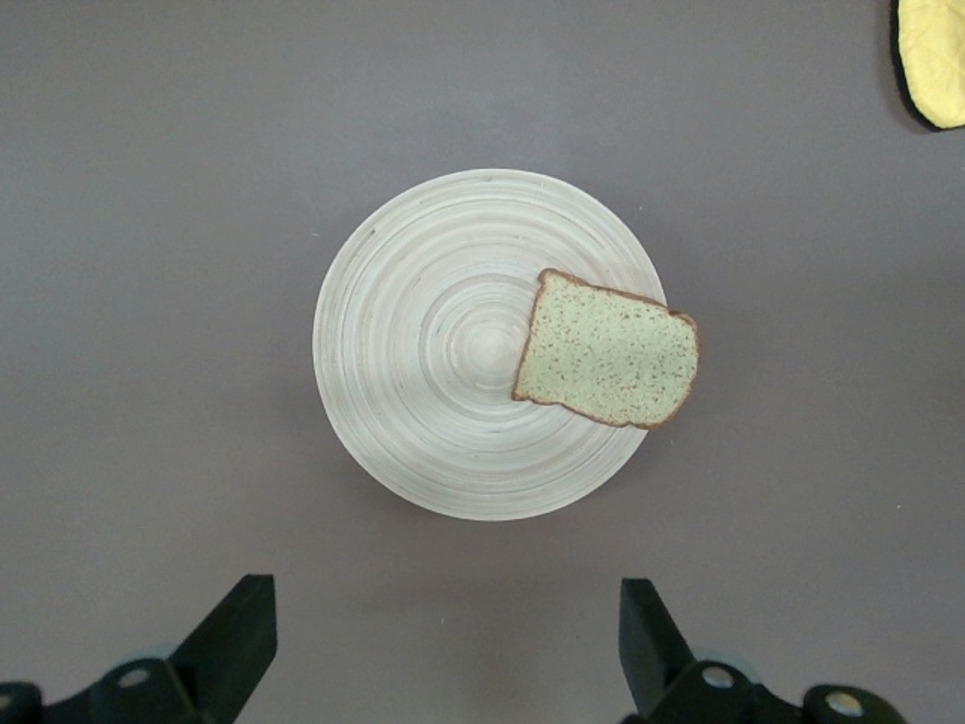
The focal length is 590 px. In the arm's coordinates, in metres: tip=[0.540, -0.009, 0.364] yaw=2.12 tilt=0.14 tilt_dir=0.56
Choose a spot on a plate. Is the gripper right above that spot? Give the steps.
Plate: pixel (427, 294)
Going straight down, the gripper lands at: (474, 345)
Gap right in the image ≈ -0.039 m
Gap up in the image ≈ 0.046 m
Image right, in the arm's axes = (cos(yaw), sin(yaw)) = (cos(2.12), sin(2.12)) = (-0.522, 0.853)
Image up, in the arm's axes = (-sin(yaw), cos(yaw)) = (-0.853, -0.522)
Move = gap right × image right + gap up × image up = -0.039 × (-0.522, 0.853) + 0.046 × (-0.853, -0.522) = (-0.019, -0.057) m
Target = tip + move = (0.540, -0.009) + (-0.019, -0.057) = (0.521, -0.066) m
Length of the move = √((-0.019)² + (-0.057)²) = 0.060 m
Lined up (within 0.02 m)? 0.060 ≥ 0.02, so no
